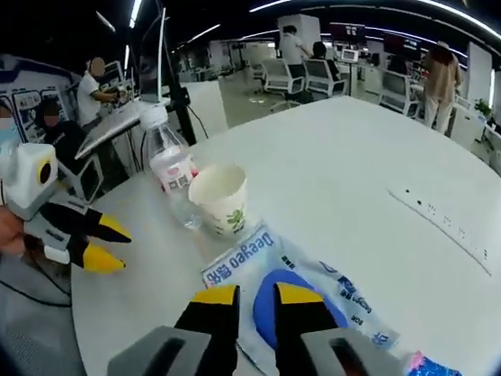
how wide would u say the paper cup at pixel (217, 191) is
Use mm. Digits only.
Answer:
62
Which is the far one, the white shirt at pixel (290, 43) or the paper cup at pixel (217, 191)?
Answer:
white shirt
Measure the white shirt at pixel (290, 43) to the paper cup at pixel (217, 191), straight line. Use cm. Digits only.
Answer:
347.7
